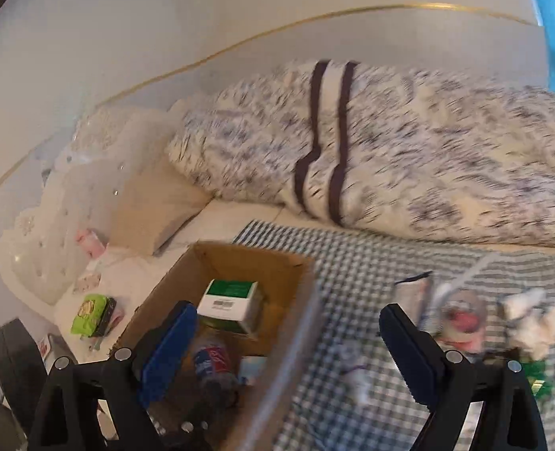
Of point [409, 171] and the loose clutter @ [465, 319], the one with the larger depth is point [409, 171].
Of point [204, 285] and point [452, 73], the one with the larger depth is point [452, 73].
Of point [334, 433] and point [460, 160], the one with the larger depth is point [460, 160].
Of point [348, 305] and point [123, 148], the one with the larger depth is point [123, 148].
The loose clutter @ [465, 319] and point [452, 73] sit about 28.2 in from each other.
The segment joining point [460, 160] and point [334, 433] has a length of 23.9 in.
